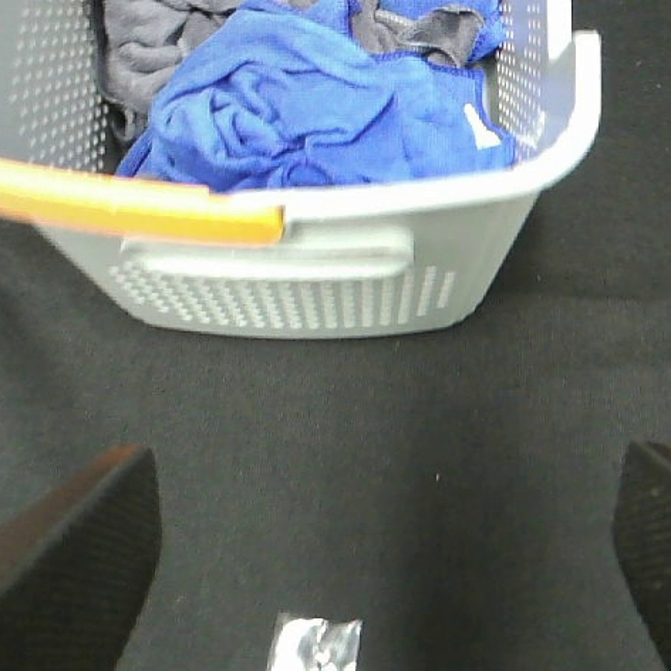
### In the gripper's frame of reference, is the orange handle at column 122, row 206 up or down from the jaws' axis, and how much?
Up 0.017 metres

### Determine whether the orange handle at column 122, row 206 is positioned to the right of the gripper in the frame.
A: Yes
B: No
B: No

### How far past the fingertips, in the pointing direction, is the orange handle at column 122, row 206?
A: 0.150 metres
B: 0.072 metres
A: 0.150 metres

